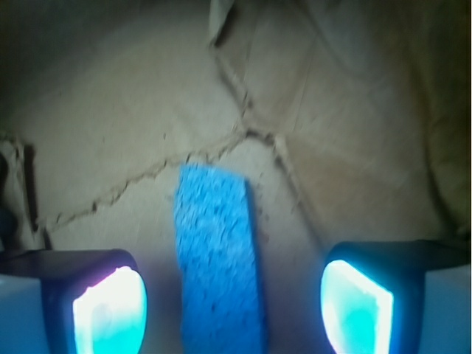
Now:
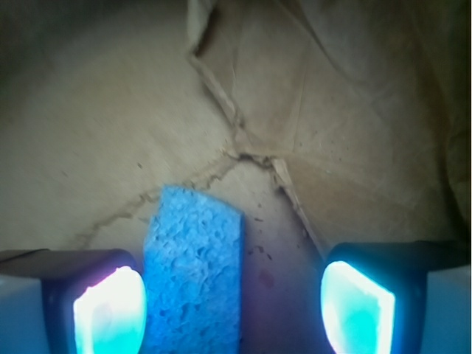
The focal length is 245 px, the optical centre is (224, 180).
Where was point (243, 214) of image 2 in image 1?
[247, 182]
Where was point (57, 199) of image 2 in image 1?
[96, 159]
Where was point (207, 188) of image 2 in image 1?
[219, 157]
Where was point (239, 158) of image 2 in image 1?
[246, 135]
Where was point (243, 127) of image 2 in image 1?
[251, 108]
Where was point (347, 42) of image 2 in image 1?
[348, 39]
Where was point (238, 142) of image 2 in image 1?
[246, 120]
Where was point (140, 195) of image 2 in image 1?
[164, 160]
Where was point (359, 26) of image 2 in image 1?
[359, 26]
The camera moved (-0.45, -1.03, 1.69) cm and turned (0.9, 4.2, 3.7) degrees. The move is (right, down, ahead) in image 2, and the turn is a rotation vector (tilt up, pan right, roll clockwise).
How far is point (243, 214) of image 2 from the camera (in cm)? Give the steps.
Match in image 1: (247, 182)
Lens distortion: small
With the camera's turn undone = (247, 182) rotated by (-0.9, -4.2, -3.7) degrees = (229, 185)
Shift in y = 185 - 214 = -29 px
Pixels from centre = 185 - 180 = 5 px
Depth = (focal length × move down - pixels from centre × move ahead) / shift = (245 × (-1.03) - 5 × 1.69) / (-29) = (-252.35 - 8.45) / (-29) = -260.8 / (-29) = 9.0 cm
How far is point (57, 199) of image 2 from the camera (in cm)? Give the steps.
Match in image 1: (96, 159)
Lens distortion: too large to triangulate
Estimated depth ≈ 8.3 cm
